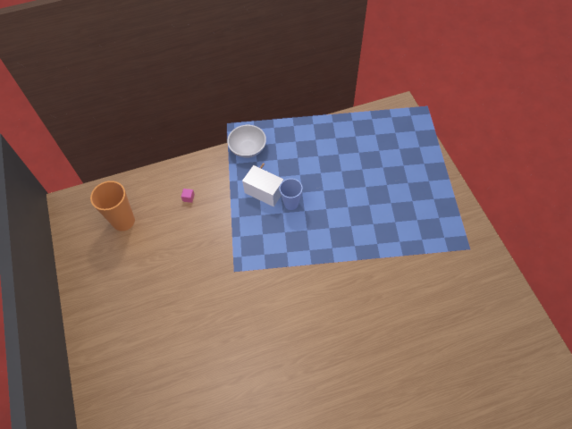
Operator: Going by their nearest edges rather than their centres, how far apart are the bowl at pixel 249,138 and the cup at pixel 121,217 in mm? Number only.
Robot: 254
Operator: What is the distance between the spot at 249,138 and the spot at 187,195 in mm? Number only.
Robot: 210
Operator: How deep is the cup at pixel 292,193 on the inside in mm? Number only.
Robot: 63
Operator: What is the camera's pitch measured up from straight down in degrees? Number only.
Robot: 30
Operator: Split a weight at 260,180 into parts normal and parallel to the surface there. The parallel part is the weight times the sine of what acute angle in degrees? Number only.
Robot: 0
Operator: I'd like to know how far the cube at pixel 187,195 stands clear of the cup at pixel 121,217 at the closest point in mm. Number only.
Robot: 106
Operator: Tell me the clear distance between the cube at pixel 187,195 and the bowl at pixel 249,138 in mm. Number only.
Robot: 126
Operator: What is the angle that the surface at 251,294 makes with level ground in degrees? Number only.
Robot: 0
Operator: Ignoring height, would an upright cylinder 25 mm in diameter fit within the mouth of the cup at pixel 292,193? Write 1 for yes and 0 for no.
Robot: 1
